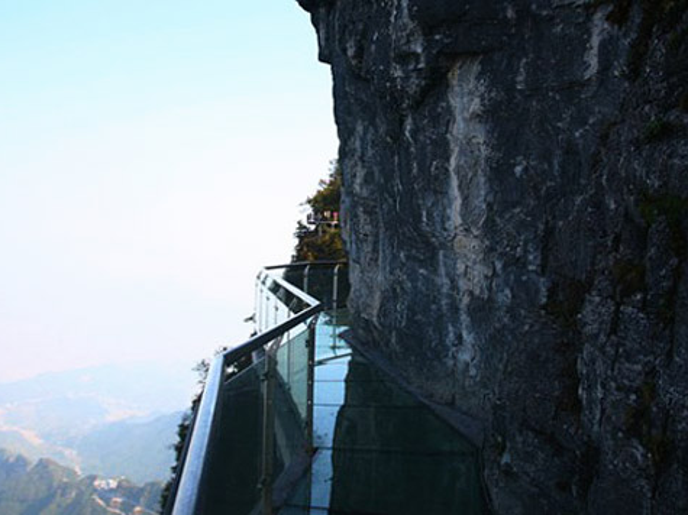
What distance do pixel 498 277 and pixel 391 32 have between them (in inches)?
133

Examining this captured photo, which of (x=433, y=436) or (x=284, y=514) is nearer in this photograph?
(x=284, y=514)

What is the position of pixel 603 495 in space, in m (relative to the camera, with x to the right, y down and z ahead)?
(1.30, 1.20, 3.38)

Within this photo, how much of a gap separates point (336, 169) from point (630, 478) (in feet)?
110

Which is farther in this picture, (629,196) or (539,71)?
(539,71)

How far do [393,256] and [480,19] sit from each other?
12.6ft

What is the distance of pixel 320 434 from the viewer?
19.0ft

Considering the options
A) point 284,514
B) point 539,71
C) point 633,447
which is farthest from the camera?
point 539,71

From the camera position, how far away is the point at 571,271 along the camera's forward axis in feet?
15.4

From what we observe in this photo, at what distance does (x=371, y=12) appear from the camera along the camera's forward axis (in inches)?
346

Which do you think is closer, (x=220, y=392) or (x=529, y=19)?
(x=220, y=392)

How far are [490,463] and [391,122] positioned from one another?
17.5ft

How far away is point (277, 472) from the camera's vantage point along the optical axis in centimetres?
405

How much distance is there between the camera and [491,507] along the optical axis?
4.42 m

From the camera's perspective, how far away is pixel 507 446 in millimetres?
4317

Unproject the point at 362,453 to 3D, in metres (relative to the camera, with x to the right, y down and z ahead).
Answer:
(0.15, 1.61, 5.41)

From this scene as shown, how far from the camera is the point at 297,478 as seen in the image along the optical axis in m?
4.65

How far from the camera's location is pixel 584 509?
3630 mm

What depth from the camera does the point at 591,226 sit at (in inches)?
167

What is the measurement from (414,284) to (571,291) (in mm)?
3971

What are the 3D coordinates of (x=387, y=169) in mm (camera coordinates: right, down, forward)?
(624, -1265, 9540)

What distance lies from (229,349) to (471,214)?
183 inches

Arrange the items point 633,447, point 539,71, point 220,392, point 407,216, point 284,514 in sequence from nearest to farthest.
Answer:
point 220,392 < point 633,447 < point 284,514 < point 539,71 < point 407,216
